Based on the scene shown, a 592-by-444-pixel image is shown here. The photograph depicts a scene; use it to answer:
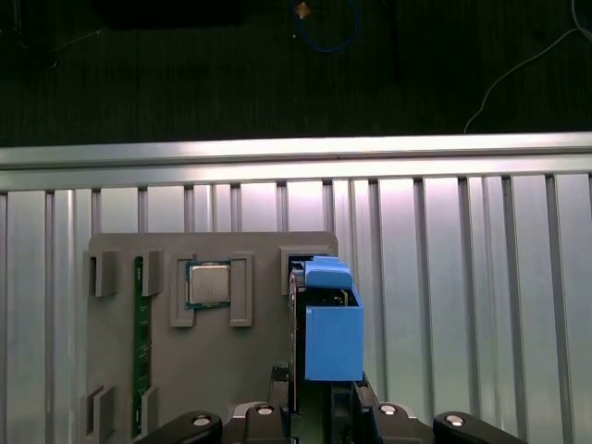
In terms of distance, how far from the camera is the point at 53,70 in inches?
43.10

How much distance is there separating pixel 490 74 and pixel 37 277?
132.2 cm

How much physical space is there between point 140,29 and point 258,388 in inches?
46.81

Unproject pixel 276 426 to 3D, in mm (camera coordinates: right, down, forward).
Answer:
(-6, 55, 100)

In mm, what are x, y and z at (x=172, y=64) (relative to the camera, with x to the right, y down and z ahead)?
(-377, -494, 1108)

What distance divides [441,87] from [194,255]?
1121 millimetres

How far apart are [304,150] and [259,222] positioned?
0.238 feet

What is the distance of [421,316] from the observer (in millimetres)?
312

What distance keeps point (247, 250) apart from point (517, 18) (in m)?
1.364

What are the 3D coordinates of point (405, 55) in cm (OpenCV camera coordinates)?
(34.8, -54.1, 115.5)

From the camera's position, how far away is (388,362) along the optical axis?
1.013 feet

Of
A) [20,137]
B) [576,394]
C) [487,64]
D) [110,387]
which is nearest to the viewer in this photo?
[110,387]

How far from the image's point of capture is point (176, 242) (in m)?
0.299

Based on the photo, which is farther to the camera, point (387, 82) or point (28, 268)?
point (387, 82)

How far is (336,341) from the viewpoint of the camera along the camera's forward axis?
121mm

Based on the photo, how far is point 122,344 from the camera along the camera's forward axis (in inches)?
11.56

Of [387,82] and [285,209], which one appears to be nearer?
[285,209]

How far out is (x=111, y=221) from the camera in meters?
0.306

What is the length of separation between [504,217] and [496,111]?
1.026 meters

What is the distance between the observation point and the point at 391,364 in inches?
12.16

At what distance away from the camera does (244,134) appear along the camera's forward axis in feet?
3.638

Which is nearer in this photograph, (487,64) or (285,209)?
(285,209)

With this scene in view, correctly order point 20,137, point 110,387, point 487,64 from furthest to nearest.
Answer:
point 487,64 > point 20,137 > point 110,387
